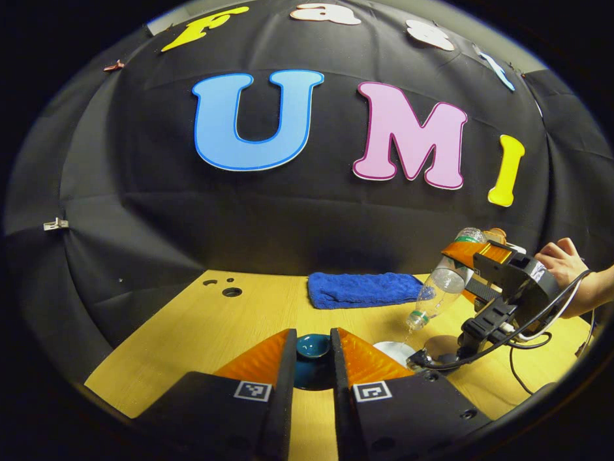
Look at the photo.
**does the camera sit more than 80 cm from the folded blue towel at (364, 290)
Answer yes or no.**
no

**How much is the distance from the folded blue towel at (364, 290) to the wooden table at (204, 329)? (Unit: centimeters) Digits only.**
40.2

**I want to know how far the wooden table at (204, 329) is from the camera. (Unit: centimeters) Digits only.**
33.7

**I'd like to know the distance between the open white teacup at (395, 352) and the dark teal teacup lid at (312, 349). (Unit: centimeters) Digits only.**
26.0

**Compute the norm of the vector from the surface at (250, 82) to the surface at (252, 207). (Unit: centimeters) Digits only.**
37.5

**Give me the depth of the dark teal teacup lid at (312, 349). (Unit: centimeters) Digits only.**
11.7

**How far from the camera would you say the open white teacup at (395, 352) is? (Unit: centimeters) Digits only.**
27.8

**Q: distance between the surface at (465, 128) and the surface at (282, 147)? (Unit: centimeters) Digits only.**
55.3

